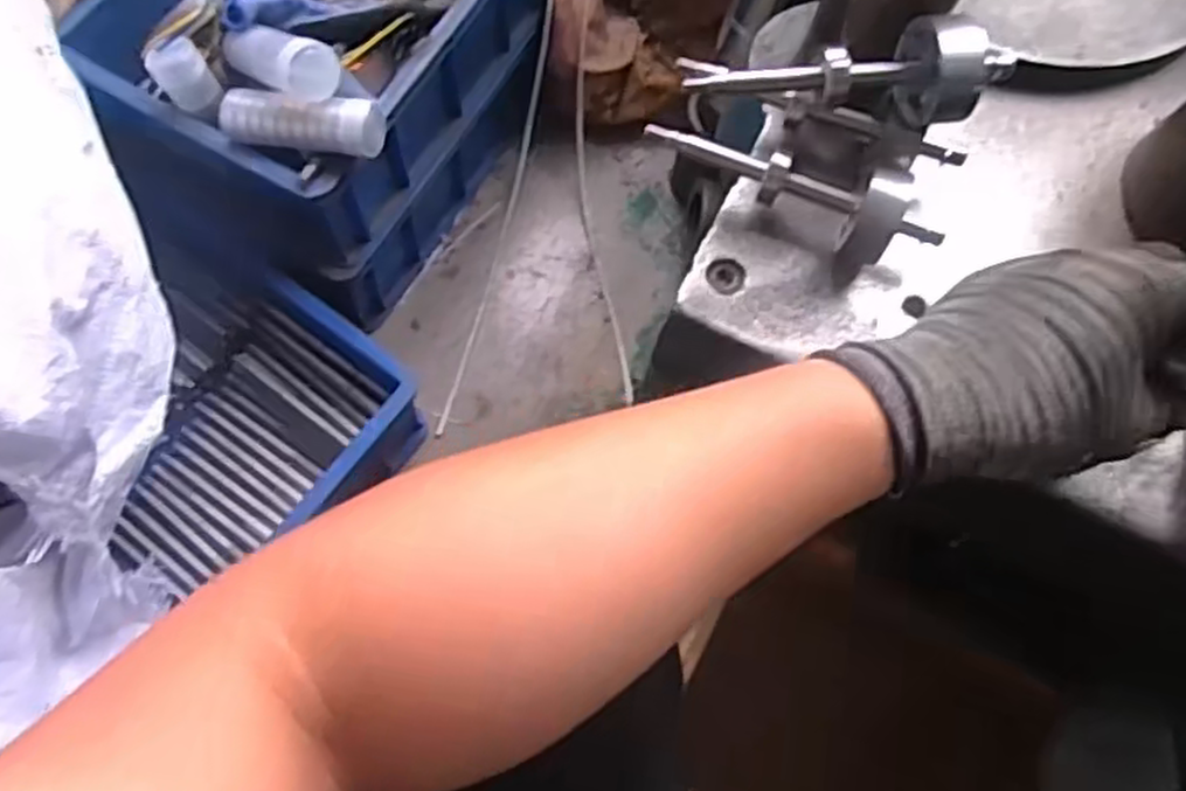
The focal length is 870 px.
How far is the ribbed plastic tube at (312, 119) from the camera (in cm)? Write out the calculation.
Endpoints: (217, 117), (387, 130)
True span ≈ 13.1 cm
Span in the image = √((387 - 217)² + (130 - 117)²) = 170 px
Distance = focal length · true span / span in the image = 870 · 13.1 / 170 = 67.0 cm
